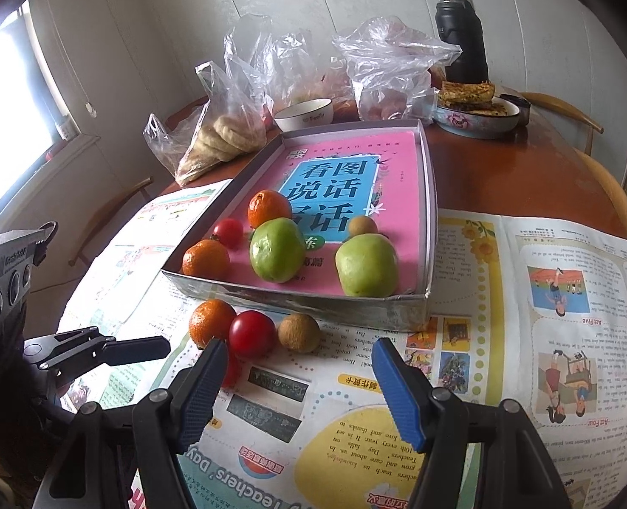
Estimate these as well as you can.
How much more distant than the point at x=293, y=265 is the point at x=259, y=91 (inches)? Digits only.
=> 11.0
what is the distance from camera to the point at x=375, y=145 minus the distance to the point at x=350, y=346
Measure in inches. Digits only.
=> 7.0
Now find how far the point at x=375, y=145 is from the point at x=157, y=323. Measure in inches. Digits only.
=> 13.8
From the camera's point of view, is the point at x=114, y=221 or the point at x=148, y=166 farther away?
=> point at x=148, y=166
